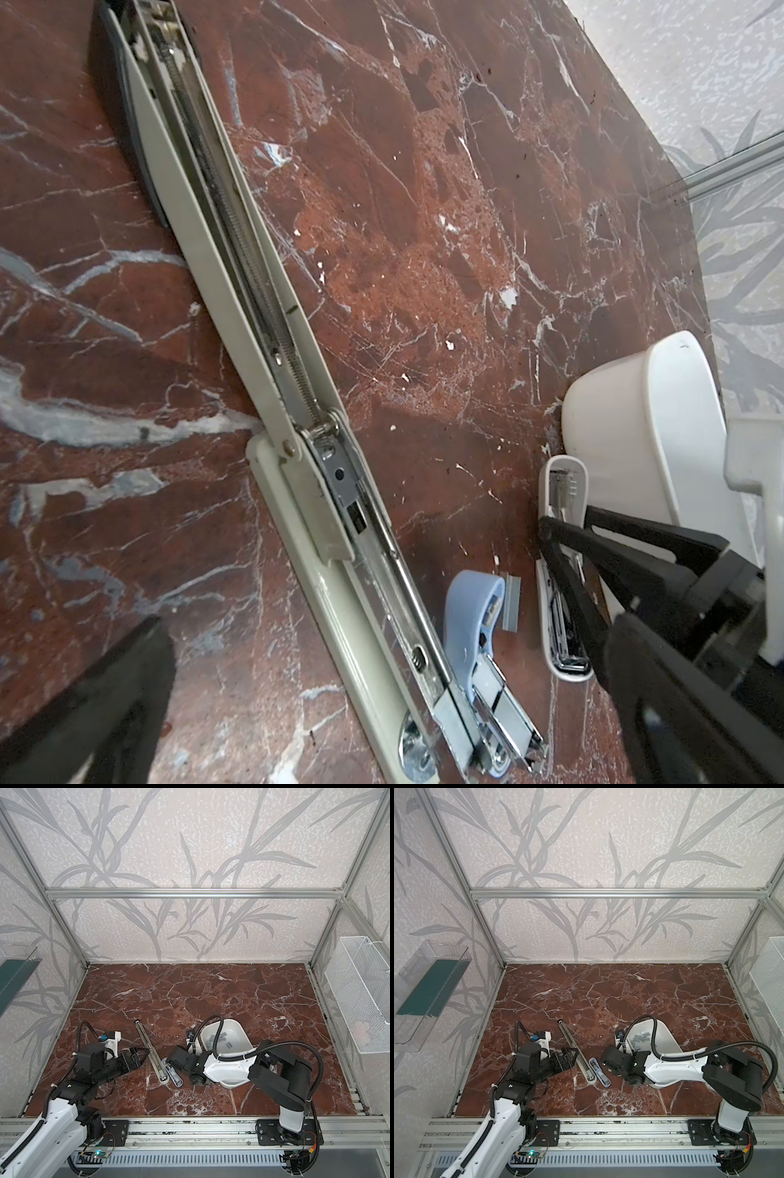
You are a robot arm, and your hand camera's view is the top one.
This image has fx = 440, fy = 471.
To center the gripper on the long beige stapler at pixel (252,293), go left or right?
Left.
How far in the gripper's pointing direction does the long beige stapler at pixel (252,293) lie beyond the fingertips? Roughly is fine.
8 cm.
